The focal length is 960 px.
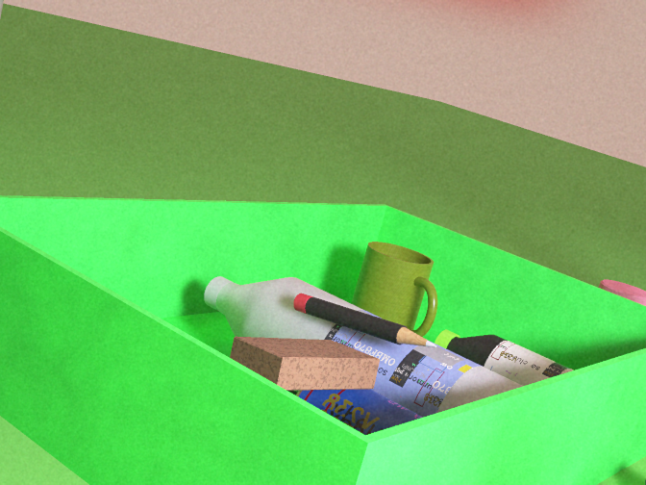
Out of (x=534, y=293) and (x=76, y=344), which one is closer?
(x=76, y=344)

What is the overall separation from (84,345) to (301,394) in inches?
6.58

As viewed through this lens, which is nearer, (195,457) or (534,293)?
(195,457)

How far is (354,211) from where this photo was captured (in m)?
1.12

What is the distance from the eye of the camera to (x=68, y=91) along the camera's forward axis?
2.31 m

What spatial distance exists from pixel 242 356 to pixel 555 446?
0.24m

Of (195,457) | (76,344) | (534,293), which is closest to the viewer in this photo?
(195,457)

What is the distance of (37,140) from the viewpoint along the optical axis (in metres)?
1.62

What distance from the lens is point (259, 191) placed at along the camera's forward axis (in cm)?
171.3

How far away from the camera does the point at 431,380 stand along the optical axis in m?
0.72

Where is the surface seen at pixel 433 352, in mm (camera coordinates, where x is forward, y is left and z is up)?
(748, -85, -85)

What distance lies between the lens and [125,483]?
0.58 m

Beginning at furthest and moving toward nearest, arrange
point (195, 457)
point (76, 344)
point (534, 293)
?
point (534, 293) > point (76, 344) > point (195, 457)

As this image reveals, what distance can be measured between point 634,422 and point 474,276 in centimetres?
29.6

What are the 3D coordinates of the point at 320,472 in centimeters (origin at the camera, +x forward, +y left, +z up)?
(49.0, 0.1, -11.6)

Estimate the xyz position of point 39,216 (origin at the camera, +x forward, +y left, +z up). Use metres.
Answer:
(0.768, 0.227, 0.020)

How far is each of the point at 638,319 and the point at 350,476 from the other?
59.8 cm

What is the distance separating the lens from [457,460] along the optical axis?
0.57m

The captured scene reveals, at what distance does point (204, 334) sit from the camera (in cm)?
90.9

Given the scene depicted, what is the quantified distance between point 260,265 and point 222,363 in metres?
0.49

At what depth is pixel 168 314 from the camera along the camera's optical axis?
928mm

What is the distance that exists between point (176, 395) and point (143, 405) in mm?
29
